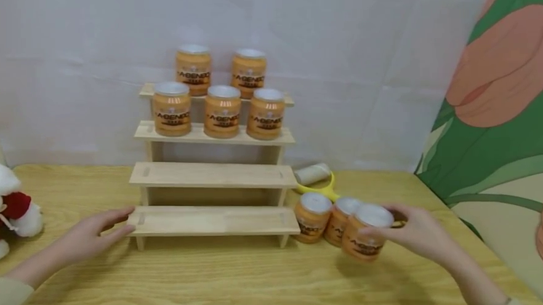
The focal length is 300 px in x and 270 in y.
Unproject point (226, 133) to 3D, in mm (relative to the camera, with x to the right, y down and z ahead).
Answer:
(-83, -39, 543)

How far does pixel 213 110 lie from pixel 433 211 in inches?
22.63

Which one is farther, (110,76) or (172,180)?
(110,76)

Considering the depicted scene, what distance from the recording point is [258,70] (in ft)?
1.83

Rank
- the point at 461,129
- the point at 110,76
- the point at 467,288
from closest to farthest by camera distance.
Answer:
the point at 467,288
the point at 110,76
the point at 461,129

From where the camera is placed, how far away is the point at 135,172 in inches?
20.08

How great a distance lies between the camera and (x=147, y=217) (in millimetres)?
498

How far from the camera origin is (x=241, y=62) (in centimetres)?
55.4

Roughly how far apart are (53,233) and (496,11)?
0.97m

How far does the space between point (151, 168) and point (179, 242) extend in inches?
6.11

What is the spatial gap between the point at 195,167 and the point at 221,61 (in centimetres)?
24.3

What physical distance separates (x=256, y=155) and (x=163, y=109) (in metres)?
0.30

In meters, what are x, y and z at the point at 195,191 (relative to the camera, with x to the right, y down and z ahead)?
(-0.169, 0.095, 0.656)

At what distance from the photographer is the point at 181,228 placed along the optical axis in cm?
49.4

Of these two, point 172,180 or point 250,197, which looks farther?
point 250,197

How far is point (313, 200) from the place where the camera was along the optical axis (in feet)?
1.87

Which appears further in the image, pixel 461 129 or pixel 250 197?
pixel 461 129

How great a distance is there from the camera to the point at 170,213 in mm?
515

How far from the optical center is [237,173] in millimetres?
558

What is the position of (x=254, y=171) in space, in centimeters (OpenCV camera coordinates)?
(-3.3, 3.9, 57.2)

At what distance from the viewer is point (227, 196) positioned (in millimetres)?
658

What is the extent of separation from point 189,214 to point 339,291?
0.29m

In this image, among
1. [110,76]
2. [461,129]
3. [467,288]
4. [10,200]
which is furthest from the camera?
[461,129]
